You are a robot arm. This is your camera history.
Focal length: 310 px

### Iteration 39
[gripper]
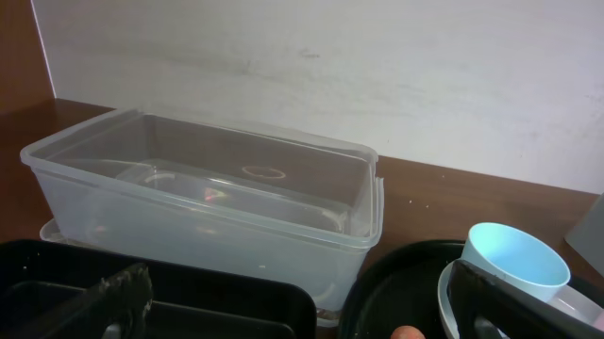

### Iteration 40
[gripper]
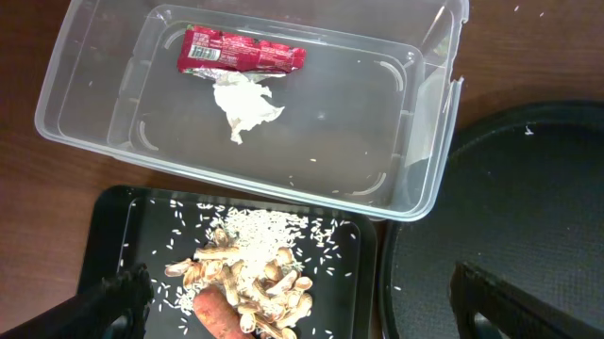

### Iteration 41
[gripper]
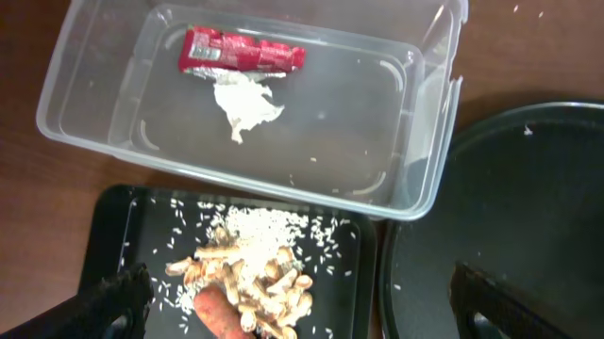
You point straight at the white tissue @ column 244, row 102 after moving 0.056 m left and 0.000 m up.
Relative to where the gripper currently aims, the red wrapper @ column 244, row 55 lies 0.065 m left and 0.038 m up.
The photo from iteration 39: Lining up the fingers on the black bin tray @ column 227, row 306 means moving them 0.066 m left and 0.156 m down.
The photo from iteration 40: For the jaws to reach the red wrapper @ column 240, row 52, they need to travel 0.069 m left, 0.041 m up and 0.291 m forward.
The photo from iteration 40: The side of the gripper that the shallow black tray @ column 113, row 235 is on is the left.
